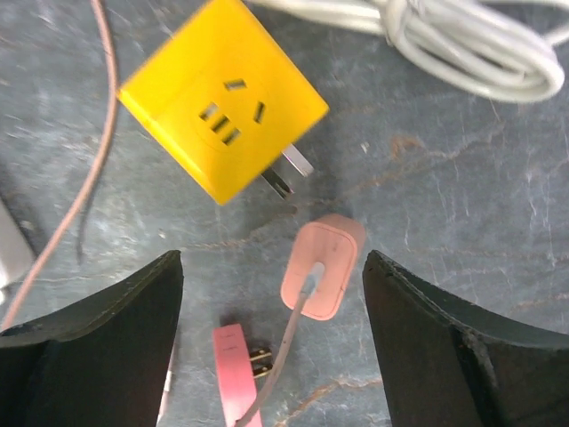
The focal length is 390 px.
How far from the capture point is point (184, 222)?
0.702 feet

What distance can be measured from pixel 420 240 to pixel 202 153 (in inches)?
5.64

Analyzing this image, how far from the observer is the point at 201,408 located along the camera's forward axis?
0.795 ft

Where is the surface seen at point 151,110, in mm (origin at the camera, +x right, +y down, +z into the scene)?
(-50, -39, 143)

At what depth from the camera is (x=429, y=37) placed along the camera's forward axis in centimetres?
17.4

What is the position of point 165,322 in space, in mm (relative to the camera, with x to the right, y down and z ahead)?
(-38, 35, 122)

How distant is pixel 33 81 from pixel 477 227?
0.842ft

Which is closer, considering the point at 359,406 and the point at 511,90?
the point at 511,90

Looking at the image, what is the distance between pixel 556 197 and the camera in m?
0.23

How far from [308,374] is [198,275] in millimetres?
95

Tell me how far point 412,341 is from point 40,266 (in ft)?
0.68

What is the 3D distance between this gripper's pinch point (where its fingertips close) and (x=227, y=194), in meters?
0.03

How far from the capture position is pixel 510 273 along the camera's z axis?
0.24m

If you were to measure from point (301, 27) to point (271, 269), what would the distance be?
0.434 feet

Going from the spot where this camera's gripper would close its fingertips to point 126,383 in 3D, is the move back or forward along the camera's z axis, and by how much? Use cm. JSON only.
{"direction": "back", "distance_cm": 5.8}

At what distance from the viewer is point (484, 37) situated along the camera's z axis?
0.557 feet

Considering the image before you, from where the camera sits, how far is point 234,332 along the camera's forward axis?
0.21 m

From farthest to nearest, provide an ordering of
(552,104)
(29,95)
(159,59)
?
(552,104) > (29,95) > (159,59)

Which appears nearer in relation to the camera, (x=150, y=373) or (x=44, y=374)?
(x=44, y=374)

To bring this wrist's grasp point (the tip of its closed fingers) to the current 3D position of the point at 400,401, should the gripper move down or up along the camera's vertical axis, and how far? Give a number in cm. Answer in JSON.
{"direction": "down", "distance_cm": 3.4}

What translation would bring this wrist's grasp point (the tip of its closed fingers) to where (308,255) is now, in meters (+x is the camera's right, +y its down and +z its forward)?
(0.015, 0.002, 0.024)

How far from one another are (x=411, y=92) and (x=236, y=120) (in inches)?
4.36

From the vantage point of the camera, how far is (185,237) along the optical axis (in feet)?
0.71

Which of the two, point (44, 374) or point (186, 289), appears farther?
point (186, 289)

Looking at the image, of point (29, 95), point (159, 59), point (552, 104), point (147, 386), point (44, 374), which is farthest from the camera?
point (552, 104)

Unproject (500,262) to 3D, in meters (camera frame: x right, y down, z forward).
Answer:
(0.132, 0.030, 0.237)

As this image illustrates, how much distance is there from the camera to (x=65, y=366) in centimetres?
6.6
